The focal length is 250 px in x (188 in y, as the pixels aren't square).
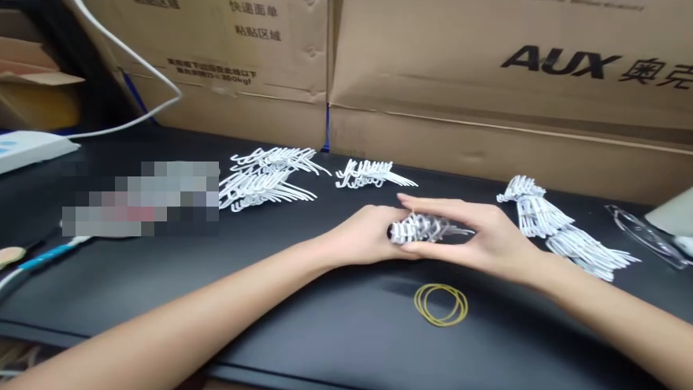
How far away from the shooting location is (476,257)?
0.663 ft

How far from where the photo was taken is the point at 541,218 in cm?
30.6

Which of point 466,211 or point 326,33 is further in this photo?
point 326,33

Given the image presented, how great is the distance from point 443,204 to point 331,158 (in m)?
0.36

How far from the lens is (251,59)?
0.38 metres

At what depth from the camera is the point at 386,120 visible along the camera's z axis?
40.6 centimetres

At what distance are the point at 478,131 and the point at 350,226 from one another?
31.0 cm

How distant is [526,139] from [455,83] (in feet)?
0.57

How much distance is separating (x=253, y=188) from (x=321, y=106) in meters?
0.21

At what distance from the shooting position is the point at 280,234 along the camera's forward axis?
361 mm

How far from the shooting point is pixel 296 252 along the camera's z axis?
0.777ft

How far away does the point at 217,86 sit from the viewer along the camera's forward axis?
43.4 centimetres

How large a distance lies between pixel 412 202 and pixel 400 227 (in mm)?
35

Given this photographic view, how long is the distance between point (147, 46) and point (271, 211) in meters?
0.40

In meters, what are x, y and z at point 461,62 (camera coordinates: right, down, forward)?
(0.153, -0.235, 0.293)

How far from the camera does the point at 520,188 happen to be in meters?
0.36

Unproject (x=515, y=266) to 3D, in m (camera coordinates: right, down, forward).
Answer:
(0.139, 0.078, 0.192)

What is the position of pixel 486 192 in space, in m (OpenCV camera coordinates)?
(0.239, -0.005, 0.391)

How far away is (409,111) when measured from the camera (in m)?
0.38
